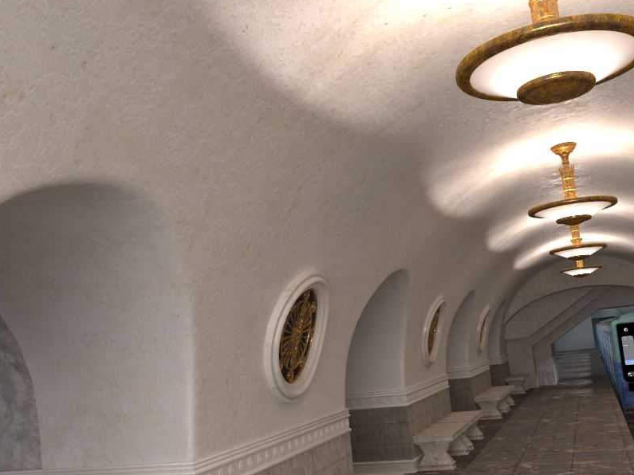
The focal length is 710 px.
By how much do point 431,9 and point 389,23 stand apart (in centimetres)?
28

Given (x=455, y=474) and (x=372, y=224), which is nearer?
(x=372, y=224)

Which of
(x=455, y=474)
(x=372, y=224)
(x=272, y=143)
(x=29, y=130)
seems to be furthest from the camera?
(x=455, y=474)

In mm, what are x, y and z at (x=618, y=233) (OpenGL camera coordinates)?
(6826, 101, -15739)

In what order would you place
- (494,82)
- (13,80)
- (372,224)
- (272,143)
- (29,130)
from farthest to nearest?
(372,224) → (272,143) → (494,82) → (29,130) → (13,80)

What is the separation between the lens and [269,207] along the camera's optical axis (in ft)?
17.2

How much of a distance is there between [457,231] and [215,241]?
6.13 m

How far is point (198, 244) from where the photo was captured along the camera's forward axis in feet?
15.1

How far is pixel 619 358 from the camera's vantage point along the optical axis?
17772mm

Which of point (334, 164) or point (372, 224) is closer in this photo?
point (334, 164)

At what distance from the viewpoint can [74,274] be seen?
4.78m

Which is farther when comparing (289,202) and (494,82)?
(289,202)

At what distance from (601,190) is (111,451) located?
877 centimetres

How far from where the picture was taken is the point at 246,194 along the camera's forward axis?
4.83 meters

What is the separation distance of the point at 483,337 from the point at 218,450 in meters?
13.7

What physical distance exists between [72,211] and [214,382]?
69.2 inches

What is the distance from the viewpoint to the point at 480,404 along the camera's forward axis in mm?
15895

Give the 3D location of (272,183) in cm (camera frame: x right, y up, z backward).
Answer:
(-31, 38, -505)

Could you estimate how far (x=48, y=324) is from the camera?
5155 mm

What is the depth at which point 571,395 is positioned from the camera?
1923cm

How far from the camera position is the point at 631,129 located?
24.8ft

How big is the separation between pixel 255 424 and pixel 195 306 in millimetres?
1501

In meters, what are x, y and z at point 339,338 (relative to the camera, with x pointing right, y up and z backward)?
(0.25, -1.10, -7.70)
